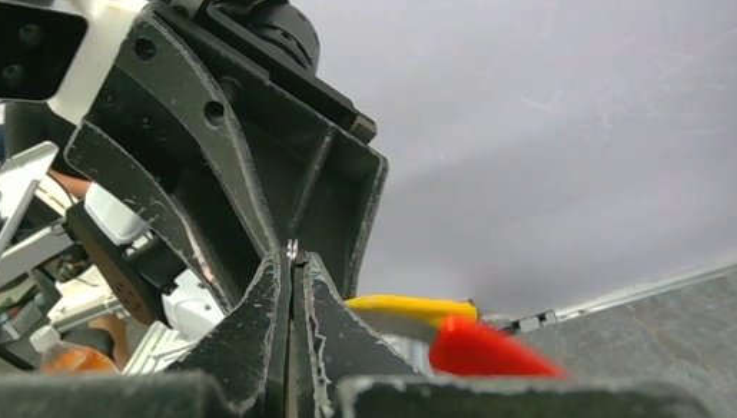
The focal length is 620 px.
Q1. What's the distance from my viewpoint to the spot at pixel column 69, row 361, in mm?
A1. 721 millimetres

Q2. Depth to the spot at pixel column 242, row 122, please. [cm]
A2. 21.2 centimetres

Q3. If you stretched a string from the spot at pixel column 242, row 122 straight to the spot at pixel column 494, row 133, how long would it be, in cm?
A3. 51.5 centimetres

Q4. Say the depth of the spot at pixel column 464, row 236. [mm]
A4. 747 millimetres

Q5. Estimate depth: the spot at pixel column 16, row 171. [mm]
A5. 572 millimetres

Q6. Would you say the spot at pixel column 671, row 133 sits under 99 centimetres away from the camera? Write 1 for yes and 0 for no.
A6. 1

